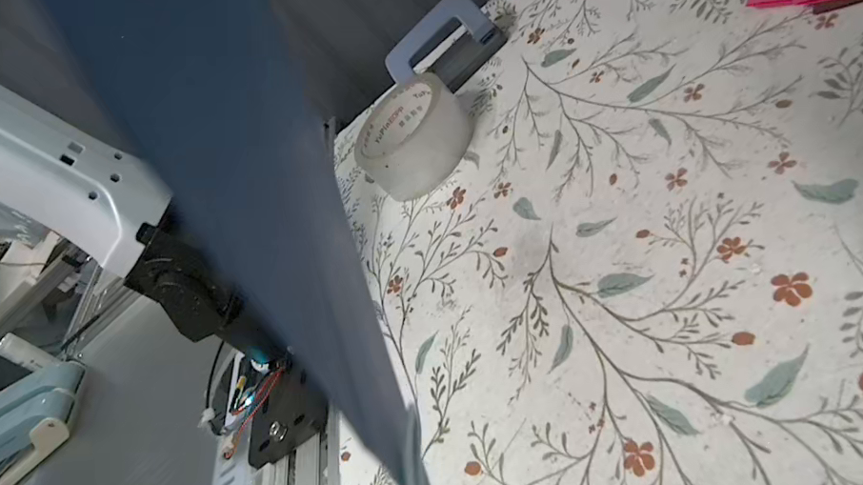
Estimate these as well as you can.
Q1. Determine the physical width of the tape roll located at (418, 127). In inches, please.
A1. 3.6 inches

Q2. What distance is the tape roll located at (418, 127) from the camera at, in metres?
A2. 0.504 metres

